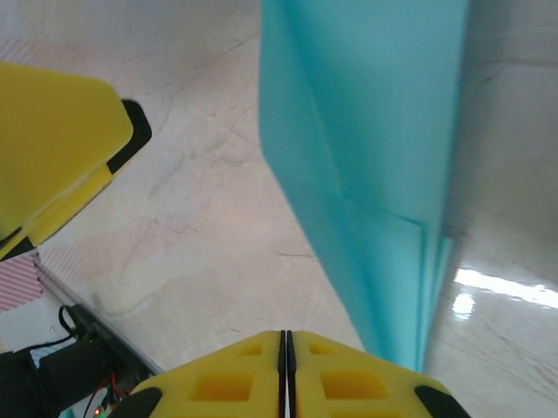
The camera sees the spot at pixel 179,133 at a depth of 213 mm.
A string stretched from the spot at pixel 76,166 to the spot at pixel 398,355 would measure 132 mm.
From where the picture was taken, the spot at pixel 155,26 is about 203 mm away.
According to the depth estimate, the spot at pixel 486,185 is 107 mm from the camera.
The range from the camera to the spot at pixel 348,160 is 138 mm.
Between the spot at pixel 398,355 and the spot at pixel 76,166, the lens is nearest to the spot at pixel 76,166.
